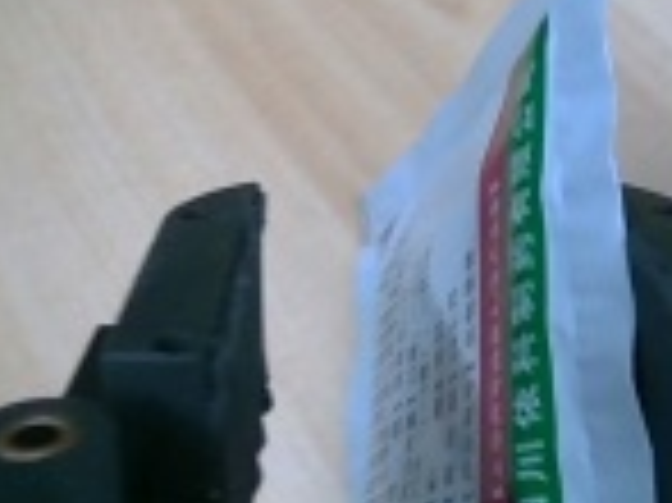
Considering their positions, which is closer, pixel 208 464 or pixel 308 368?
pixel 208 464

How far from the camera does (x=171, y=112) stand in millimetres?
200

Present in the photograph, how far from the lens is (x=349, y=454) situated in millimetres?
162

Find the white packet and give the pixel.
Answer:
[505,331]

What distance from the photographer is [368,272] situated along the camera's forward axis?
170 mm

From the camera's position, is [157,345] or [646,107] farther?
[646,107]

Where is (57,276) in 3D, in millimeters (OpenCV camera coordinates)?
(-54, 5, 193)

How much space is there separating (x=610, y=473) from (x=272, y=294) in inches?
4.11

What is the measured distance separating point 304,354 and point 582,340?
95 mm

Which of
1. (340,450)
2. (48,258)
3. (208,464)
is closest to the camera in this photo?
(208,464)

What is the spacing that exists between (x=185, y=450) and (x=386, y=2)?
0.452 ft

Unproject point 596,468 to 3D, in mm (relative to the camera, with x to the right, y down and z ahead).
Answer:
(20, 17, 78)

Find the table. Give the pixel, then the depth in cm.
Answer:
(61,6), 22.1 cm

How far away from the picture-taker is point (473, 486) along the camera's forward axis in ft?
0.318

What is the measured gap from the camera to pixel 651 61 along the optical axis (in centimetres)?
17.1

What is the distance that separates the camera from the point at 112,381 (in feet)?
0.236

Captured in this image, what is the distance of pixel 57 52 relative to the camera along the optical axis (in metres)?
0.216

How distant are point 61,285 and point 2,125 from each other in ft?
0.143

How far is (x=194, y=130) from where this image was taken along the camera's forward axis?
19.6 cm
